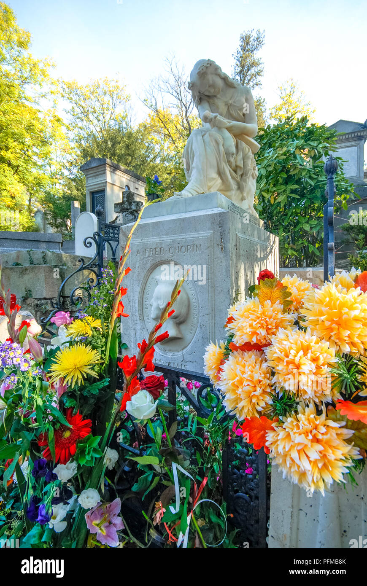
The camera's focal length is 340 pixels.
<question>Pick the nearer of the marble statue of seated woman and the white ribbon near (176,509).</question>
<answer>The white ribbon, by the look of it.</answer>
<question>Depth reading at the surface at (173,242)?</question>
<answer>Looks like 201.4 centimetres.</answer>
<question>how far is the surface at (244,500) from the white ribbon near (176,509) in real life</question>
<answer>About 27.1 centimetres.</answer>
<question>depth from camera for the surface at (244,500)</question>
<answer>Around 113.2 centimetres.</answer>
